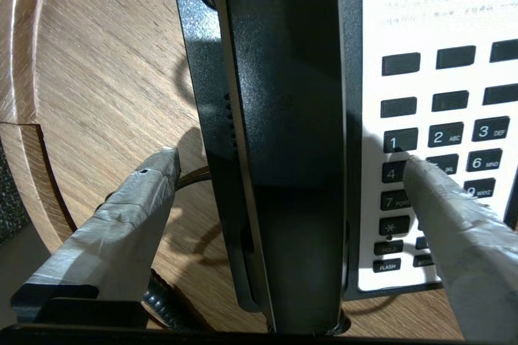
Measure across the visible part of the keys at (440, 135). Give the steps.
Real span ≈ 1.5 cm
Opposite edges: (428, 137), (462, 132)
Span in pixels = √((462 - 428)² + (137 - 132)²) = 34 px
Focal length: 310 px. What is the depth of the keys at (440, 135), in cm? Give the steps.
Distance = focal length · real span / span in pixels = 310 · 1.5 / 34 = 13.7 cm
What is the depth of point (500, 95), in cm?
13.3
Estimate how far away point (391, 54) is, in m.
0.124
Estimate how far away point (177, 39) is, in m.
0.160
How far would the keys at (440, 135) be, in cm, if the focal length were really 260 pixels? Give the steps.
Distance = focal length · real span / span in pixels = 260 · 1.5 / 34 = 11.5 cm
